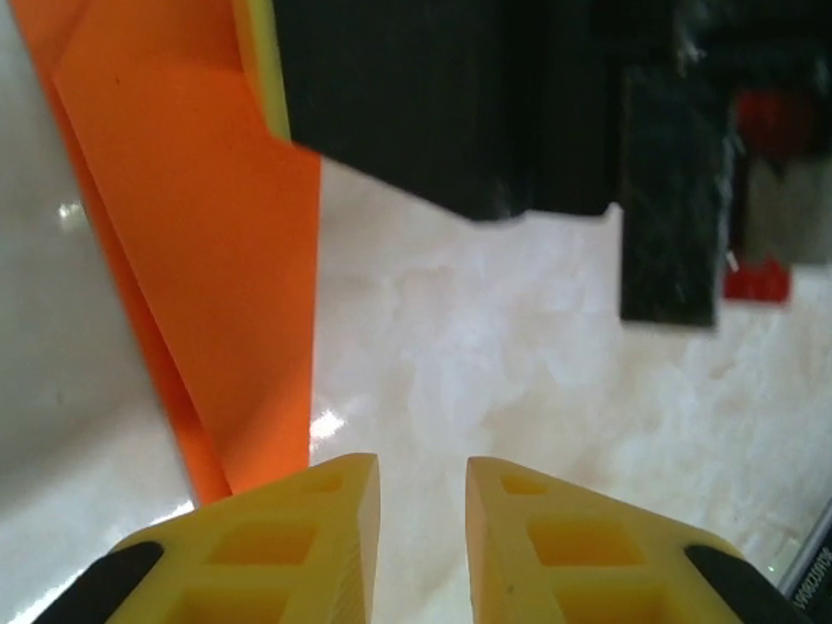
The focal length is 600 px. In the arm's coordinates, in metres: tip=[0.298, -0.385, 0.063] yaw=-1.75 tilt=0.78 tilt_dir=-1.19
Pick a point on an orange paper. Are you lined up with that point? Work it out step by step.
Orange paper: pixel (202, 206)
Where the gripper would land if lowered straight down: (285, 411)
Gap right in the image ≈ -0.017 m
Gap up in the image ≈ 0.044 m
Image right, in the arm's axes = (cos(yaw), sin(yaw)) = (cos(-1.75), sin(-1.75)) = (-0.178, -0.984)
Image up, in the arm's axes = (-sin(yaw), cos(yaw)) = (0.984, -0.178)
Move = gap right * image right + gap up * image up = -0.017 * (-0.178, -0.984) + 0.044 * (0.984, -0.178) = (0.046, 0.009) m
Target = tip + move = (0.298, -0.385) + (0.046, 0.009) = (0.344, -0.376) m
Distance to move = sqrt(0.046^2 + 0.009^2) = 0.047 m
Lined up (within 0.02 m)? 0.047 >= 0.02, so no
